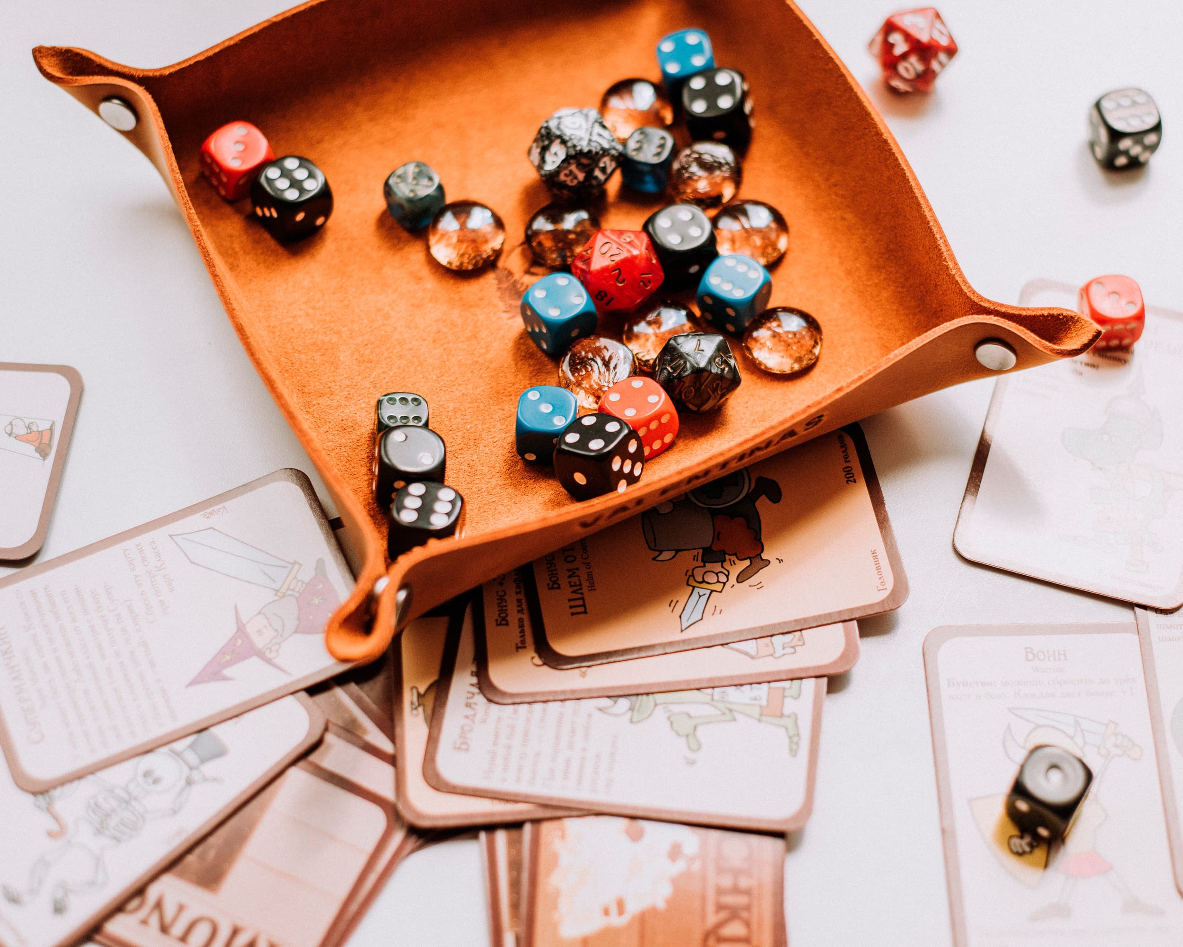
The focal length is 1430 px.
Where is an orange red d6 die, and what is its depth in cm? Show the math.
Pixel: (644, 412)
Edges: (615, 384), (672, 443)
Size in pixels = sqrt((672 - 615)**2 + (443 - 384)**2) = 82 px
True size ~ 1.9 cm
Distance = focal length * true size / size in pixels = 1430 * 1.9 / 82 = 33.1 cm
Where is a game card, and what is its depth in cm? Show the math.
Pixel: (633, 749)
Edges: (430, 735), (814, 764)
Size in pixels = sqrt((814 - 430)**2 + (764 - 735)**2) = 385 px
True size ~ 8.8 cm
Distance = focal length * true size / size in pixels = 1430 * 8.8 / 385 = 32.7 cm
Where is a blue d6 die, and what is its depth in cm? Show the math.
Pixel: (557, 312)
Edges: (554, 354), (561, 274)
Size in pixels = sqrt((561 - 554)**2 + (354 - 274)**2) = 80 px
True size ~ 1.9 cm
Distance = focal length * true size / size in pixels = 1430 * 1.9 / 80 = 34.0 cm
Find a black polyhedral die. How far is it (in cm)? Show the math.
Pixel: (1048, 792)
Edges: (1030, 836), (1065, 749)
Size in pixels = sqrt((1065 - 1030)**2 + (836 - 749)**2) = 94 px
True size ~ 2.0 cm
Distance = focal length * true size / size in pixels = 1430 * 2.0 / 94 = 30.4 cm
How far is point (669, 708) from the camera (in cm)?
33.2
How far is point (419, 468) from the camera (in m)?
0.322
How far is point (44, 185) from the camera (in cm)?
38.8
